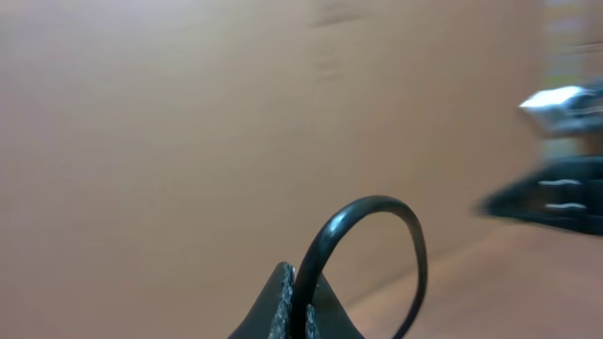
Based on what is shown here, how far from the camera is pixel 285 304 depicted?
0.223 ft

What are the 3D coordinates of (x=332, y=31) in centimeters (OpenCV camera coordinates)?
(5.9, -27.6, 61.1)

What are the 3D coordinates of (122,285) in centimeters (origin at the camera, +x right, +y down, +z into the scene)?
(-31.7, 20.4, 53.4)

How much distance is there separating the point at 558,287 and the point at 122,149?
864 mm

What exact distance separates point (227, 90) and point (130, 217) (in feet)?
0.911

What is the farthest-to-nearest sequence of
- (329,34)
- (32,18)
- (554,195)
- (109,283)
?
(329,34) > (109,283) > (32,18) > (554,195)

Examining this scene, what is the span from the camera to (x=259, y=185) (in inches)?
23.78

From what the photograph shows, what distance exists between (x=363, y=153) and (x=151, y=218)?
446mm

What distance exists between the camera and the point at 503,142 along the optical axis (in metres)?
0.869

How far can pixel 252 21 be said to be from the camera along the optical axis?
54.9 centimetres

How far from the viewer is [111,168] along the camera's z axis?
0.501 metres

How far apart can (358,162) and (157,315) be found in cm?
50.3

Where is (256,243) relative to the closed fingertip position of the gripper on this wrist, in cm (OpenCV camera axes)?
(-9.2, 11.6, 52.7)

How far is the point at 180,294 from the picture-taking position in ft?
1.891

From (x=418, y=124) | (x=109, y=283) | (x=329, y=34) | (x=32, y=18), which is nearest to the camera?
(x=32, y=18)

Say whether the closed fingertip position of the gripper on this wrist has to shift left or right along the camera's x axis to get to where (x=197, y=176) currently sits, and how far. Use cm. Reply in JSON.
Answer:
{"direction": "left", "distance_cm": 18.9}

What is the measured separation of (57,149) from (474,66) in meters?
0.906

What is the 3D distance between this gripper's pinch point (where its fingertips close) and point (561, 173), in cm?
27.3

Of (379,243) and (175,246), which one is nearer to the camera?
(175,246)

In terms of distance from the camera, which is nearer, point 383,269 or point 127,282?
point 127,282

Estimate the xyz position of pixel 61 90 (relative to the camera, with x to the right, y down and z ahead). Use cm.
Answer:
(-36.5, -12.0, 46.0)

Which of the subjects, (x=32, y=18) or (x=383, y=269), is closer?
(x=32, y=18)

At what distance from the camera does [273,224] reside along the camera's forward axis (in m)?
0.630

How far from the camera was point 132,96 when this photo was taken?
496 mm

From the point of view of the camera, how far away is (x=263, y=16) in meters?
0.555

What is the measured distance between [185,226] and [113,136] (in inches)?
7.68

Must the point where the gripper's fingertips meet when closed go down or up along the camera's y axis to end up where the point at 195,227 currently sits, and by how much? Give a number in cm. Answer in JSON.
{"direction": "down", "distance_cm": 7.3}
